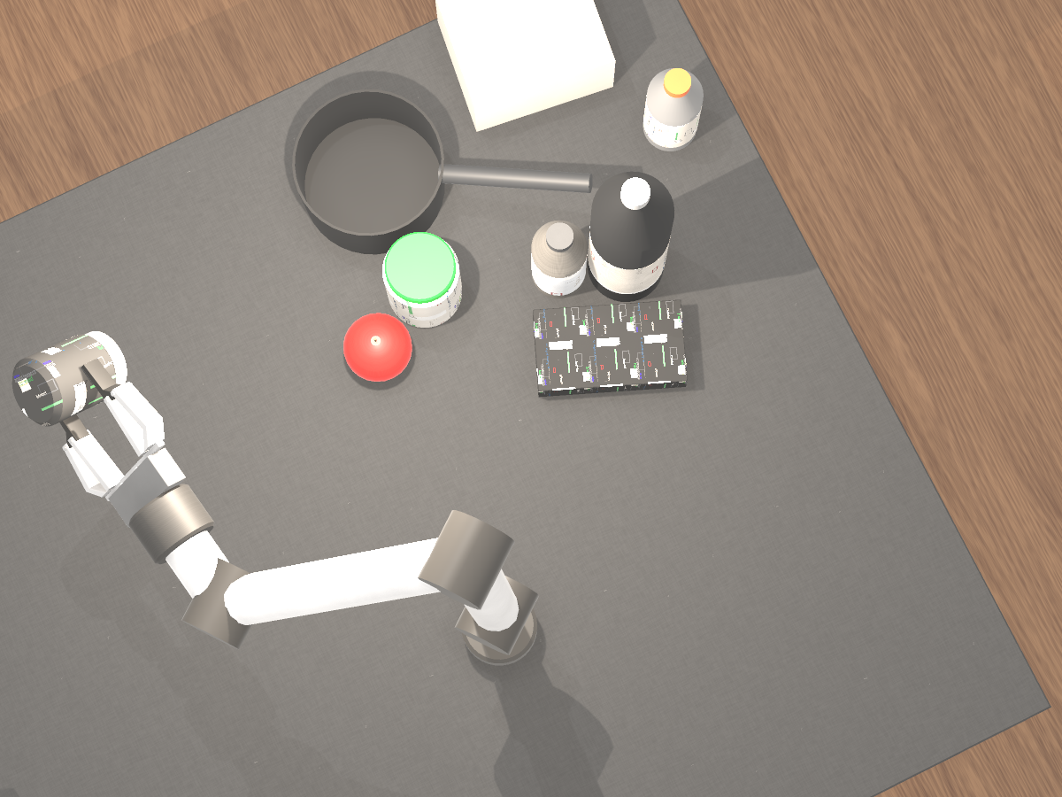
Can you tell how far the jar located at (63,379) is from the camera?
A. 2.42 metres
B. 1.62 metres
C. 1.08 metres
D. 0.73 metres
A.
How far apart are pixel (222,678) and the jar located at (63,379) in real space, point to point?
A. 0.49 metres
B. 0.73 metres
A.
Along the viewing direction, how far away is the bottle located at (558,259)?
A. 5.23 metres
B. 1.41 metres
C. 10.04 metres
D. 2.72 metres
D.
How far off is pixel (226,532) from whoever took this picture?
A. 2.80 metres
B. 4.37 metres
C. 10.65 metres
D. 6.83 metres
A.
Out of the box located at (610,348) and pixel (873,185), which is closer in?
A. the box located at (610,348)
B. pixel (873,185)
A.
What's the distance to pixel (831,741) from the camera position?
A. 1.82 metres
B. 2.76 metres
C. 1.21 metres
B.
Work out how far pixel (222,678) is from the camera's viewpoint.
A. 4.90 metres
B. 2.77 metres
B.
